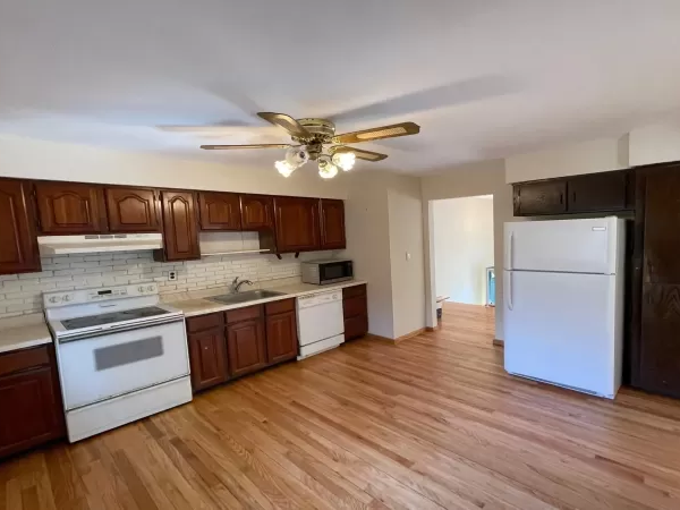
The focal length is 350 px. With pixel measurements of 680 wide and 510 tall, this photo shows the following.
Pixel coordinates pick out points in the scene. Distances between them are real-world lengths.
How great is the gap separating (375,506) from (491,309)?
472 cm

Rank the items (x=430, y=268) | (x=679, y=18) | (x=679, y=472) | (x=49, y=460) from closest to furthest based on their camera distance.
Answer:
(x=679, y=18) → (x=679, y=472) → (x=49, y=460) → (x=430, y=268)

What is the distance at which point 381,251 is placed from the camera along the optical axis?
15.0 ft

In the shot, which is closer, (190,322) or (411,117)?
(411,117)

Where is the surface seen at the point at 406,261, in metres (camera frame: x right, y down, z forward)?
(0.93, 0.08, 4.75)

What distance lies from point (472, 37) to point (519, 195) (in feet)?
8.71

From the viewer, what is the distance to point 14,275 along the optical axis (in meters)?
2.92

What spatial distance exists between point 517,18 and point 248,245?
3656 millimetres

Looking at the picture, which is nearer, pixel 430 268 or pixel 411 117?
pixel 411 117

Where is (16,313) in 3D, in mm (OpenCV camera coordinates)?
(-2623, 474, 2930)

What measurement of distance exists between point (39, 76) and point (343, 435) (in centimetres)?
277

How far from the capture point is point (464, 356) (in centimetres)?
400

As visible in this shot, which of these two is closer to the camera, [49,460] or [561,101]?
[561,101]

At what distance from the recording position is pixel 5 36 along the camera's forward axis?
1.32 m

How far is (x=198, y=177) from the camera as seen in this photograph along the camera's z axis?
3581 millimetres

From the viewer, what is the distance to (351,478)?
2.16 meters

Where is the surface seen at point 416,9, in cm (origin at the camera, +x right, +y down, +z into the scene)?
(27, -85, 119)

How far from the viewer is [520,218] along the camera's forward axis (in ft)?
12.4

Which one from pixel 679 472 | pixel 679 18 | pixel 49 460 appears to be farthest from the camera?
pixel 49 460

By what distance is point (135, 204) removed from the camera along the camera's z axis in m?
3.22

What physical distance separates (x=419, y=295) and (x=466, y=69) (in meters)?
3.73

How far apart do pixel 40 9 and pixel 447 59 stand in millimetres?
1498

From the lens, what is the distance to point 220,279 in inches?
163
